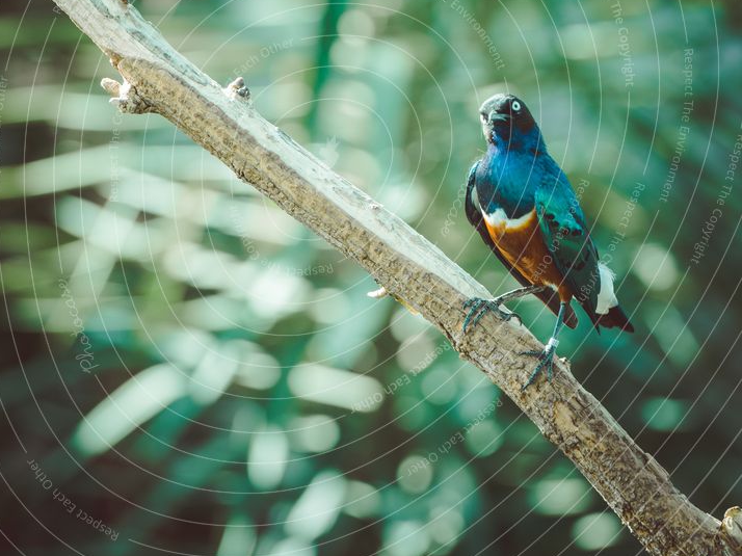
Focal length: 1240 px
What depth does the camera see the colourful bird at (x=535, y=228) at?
I'd say 66.4 centimetres.

